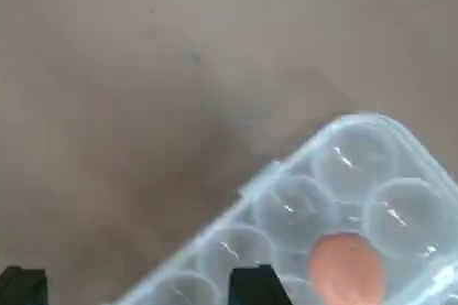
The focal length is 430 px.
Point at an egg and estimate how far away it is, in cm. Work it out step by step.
Location: (347, 274)
Edges: (309, 276), (383, 276)
Size in the image = 383 - 309 = 74 px
True size ≈ 4.4 cm
Depth = focal length × true size / size in the image = 430 × 4.4 / 74 = 25.6 cm
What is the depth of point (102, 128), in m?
0.29
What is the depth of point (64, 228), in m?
0.31
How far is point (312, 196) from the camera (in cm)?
26.7
